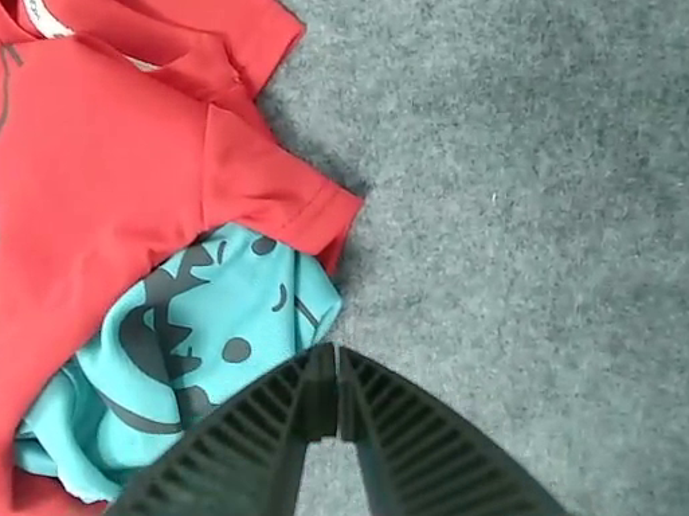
Q1. Which is closer to the camera if you compare the spot at x=575, y=484 and the red short-sleeved shirt at x=81, y=174? Answer in a sentence.
A1. Between the red short-sleeved shirt at x=81, y=174 and the spot at x=575, y=484, the nearer to the camera turns out to be the red short-sleeved shirt at x=81, y=174.

Q2. What's the z-distance of the spot at x=545, y=18 from the camera? Answer in a sentence.
A2. The range from the camera to the spot at x=545, y=18 is 0.234 meters.

Q3. If I'm looking through this camera, how far away is the spot at x=642, y=250? Answer in a sentence.
A3. In this image, the depth of the spot at x=642, y=250 is roughly 0.240 meters.

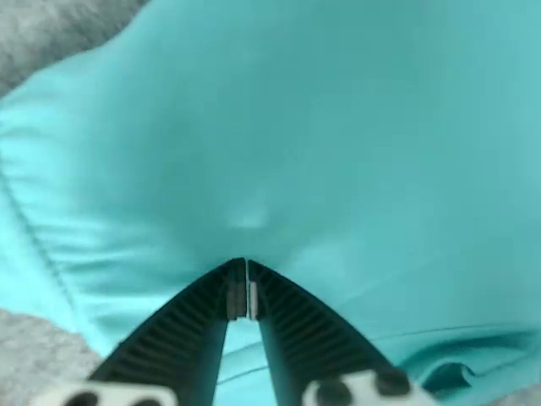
Q4. What's the z-distance of the teal shirt at x=280, y=144 from the camera? Answer in a sentence.
A4. The range from the camera to the teal shirt at x=280, y=144 is 0.117 meters.

Q5. If I'm looking through this camera, how far away is the spot at x=99, y=361? Answer in a sentence.
A5. In this image, the depth of the spot at x=99, y=361 is roughly 0.157 meters.

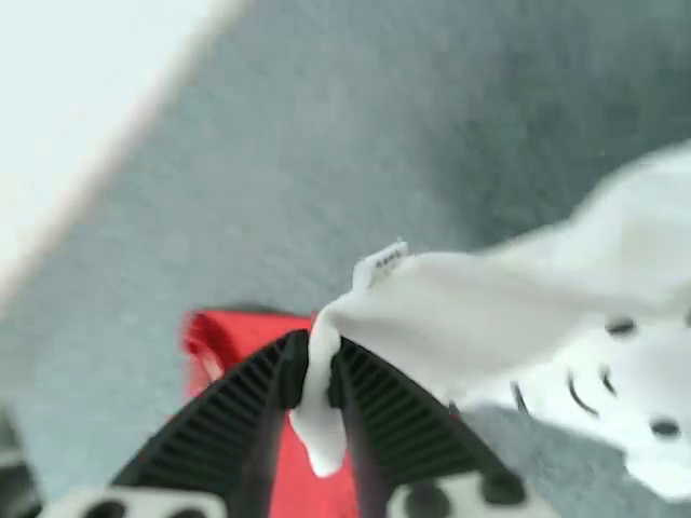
Q6. What's the z-distance of the red garment at x=232, y=340 from the camera? Answer in a sentence.
A6. The range from the camera to the red garment at x=232, y=340 is 0.346 meters.

Q7. If I'm looking through this camera, how far away is the spot at x=558, y=450? Answer in a sentence.
A7. In this image, the depth of the spot at x=558, y=450 is roughly 0.262 meters.

